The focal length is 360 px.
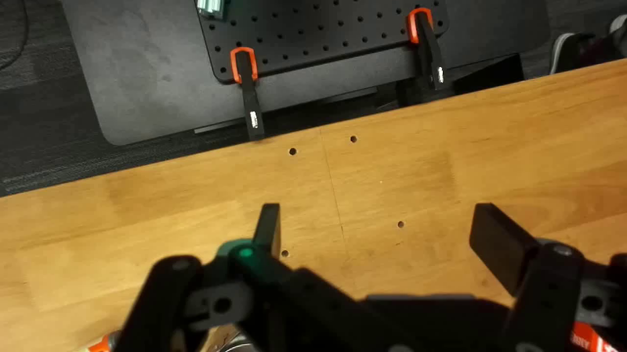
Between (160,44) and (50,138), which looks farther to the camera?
(50,138)

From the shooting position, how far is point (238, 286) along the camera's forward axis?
0.108 meters

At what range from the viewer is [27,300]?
1.440 ft

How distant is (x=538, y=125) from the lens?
0.507 m

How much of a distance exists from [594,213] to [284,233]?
0.448m

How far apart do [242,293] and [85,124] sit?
4.082 feet

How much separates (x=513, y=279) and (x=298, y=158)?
0.354 metres

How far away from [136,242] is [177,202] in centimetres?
6.9

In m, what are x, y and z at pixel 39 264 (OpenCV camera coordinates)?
(-0.334, 0.106, 0.438)

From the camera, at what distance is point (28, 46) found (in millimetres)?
1090

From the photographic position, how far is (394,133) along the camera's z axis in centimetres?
48.0

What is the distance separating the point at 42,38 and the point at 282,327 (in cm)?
137.0

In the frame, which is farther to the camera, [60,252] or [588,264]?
[60,252]

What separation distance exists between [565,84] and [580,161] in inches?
4.44

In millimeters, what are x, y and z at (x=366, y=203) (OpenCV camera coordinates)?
(69, 35, 479)

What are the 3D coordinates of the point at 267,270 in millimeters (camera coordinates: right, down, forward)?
(-13, 27, 103)

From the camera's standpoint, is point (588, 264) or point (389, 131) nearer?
point (588, 264)

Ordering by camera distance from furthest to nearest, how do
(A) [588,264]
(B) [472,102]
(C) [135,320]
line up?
(B) [472,102], (A) [588,264], (C) [135,320]

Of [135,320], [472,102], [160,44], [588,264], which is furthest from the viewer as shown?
[472,102]

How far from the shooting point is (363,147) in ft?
1.561

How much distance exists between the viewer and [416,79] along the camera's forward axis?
0.495 metres

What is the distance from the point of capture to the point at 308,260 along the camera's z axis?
1.553 ft

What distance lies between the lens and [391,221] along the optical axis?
484mm
